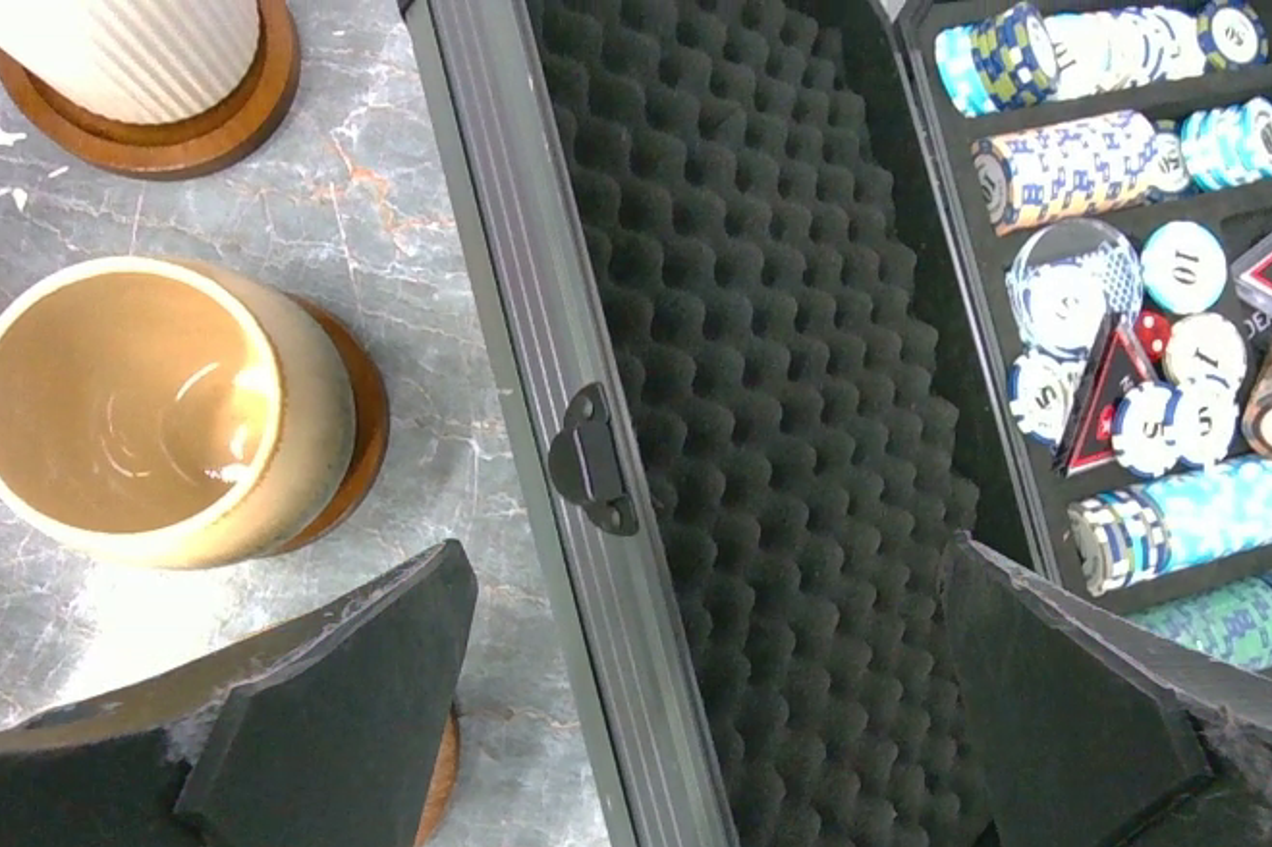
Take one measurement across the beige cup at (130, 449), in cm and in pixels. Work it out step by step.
Real span ≈ 9.1 cm
Opposite edges: (92, 556), (198, 263)
Apparent span = √((198 - 92)² + (556 - 263)²) = 312 px
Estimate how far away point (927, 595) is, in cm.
30.3
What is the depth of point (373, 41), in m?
0.356
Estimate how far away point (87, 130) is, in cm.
32.5
